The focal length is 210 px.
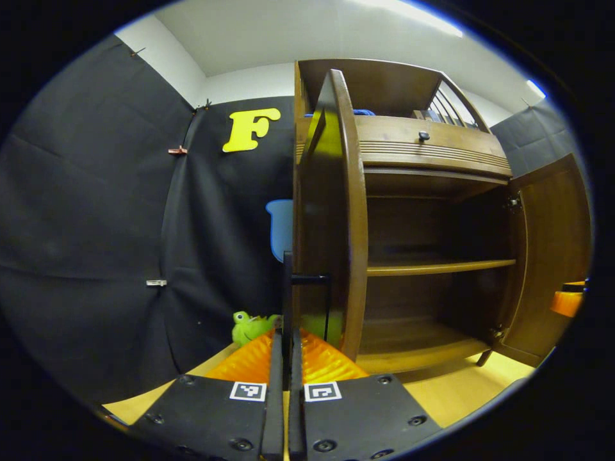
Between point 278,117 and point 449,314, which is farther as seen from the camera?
point 278,117

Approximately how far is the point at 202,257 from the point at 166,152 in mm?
609

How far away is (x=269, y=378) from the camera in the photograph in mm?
65

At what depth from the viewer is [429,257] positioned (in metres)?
0.687

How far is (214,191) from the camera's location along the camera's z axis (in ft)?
2.882

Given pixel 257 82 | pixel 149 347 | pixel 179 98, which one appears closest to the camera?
pixel 149 347

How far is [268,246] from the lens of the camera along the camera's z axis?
87.1 centimetres

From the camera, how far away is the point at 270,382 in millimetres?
62

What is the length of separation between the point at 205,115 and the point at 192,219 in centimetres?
73.9

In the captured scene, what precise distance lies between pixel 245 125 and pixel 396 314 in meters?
1.228

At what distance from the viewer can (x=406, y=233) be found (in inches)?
27.54

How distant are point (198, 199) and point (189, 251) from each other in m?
0.286

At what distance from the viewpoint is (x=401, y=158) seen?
375mm

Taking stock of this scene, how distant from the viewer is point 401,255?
0.696 meters

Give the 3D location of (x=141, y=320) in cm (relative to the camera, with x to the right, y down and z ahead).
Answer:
(-65.9, 41.9, 54.9)

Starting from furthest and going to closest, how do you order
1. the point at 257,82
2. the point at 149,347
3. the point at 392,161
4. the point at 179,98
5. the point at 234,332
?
the point at 257,82 → the point at 179,98 → the point at 149,347 → the point at 234,332 → the point at 392,161

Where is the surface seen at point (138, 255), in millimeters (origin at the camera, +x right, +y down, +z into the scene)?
(-654, 111, 591)

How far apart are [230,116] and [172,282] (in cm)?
104.2

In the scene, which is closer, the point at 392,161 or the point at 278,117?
the point at 392,161

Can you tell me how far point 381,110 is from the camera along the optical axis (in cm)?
76.7

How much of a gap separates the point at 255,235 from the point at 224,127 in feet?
2.322

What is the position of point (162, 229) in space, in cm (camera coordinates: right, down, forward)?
(-64.5, -0.7, 75.1)

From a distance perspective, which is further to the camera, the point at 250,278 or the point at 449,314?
the point at 250,278
